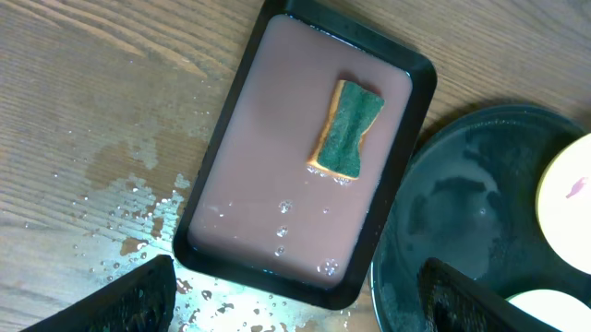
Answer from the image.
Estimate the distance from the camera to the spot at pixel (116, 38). 28.0 cm
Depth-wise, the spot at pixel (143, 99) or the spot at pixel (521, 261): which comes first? the spot at pixel (143, 99)
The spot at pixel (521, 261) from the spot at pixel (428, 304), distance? 38.3 cm
